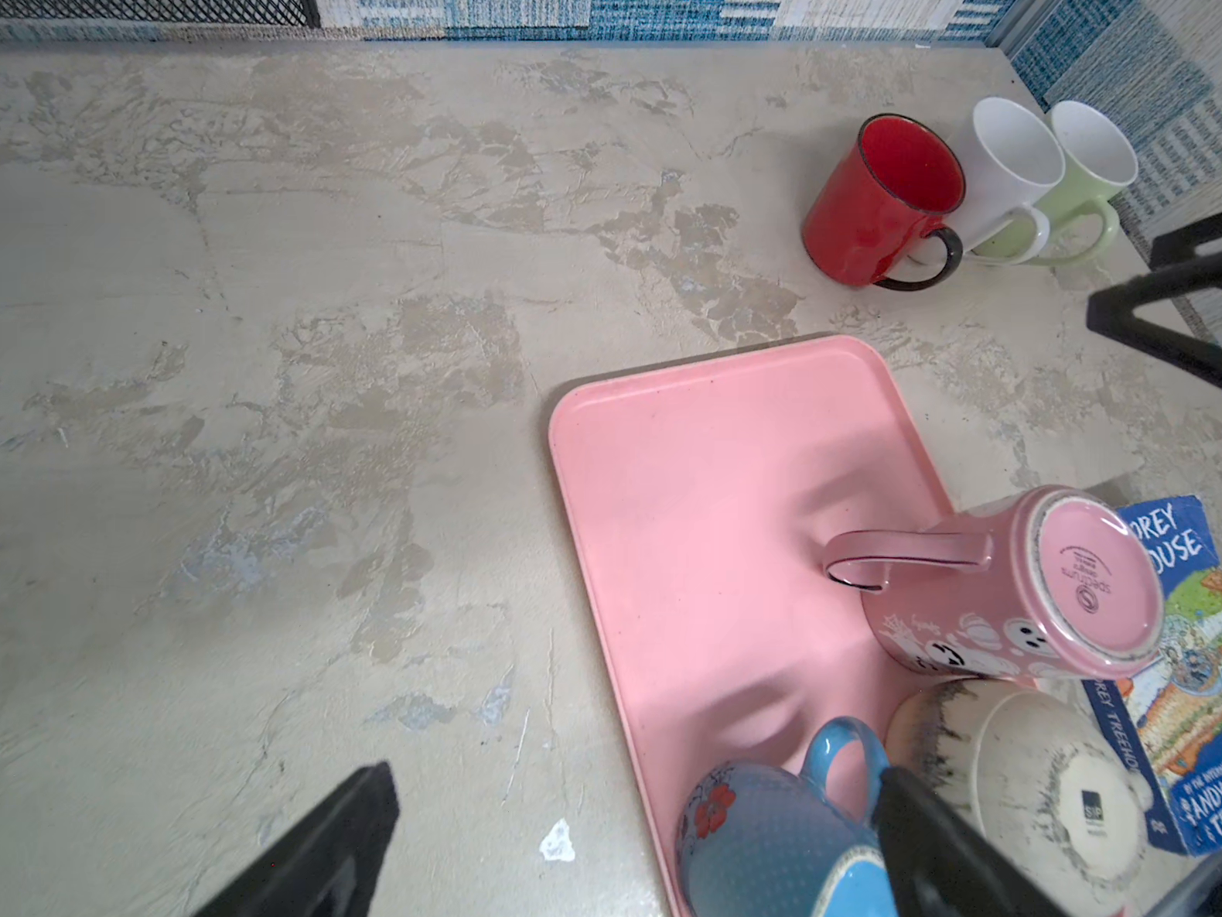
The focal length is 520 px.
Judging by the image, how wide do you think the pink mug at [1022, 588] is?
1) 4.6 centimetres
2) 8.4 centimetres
2) 8.4 centimetres
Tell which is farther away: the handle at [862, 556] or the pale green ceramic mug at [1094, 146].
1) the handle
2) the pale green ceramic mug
2) the pale green ceramic mug
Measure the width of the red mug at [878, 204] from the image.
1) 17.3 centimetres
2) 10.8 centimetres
2) 10.8 centimetres
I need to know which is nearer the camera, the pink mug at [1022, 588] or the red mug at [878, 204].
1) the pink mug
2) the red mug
1) the pink mug
